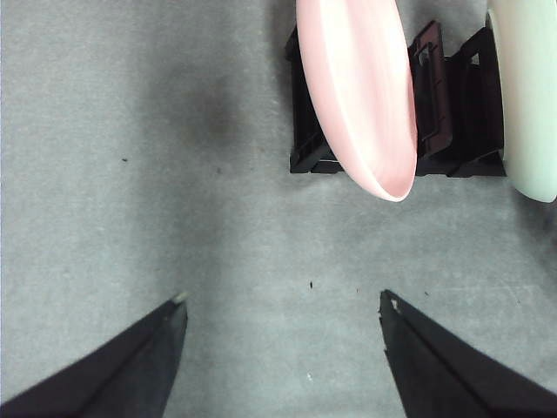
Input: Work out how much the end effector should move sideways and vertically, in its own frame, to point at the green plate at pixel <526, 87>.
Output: It's 0.162m to the right and 0.054m up.
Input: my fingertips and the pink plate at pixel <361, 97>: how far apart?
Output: My estimate: 0.233m.
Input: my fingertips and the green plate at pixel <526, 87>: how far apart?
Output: My estimate: 0.244m.
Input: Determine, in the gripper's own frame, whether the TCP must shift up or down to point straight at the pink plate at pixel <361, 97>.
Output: It's up in the gripper's frame.
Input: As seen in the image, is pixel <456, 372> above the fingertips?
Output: No.
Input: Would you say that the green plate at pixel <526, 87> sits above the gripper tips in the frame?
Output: Yes.
